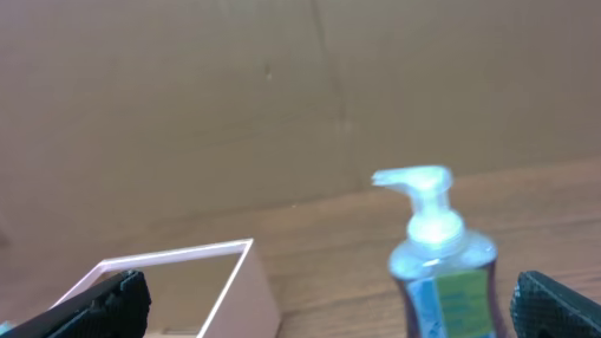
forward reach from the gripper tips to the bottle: 15 cm.
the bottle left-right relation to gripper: Right.
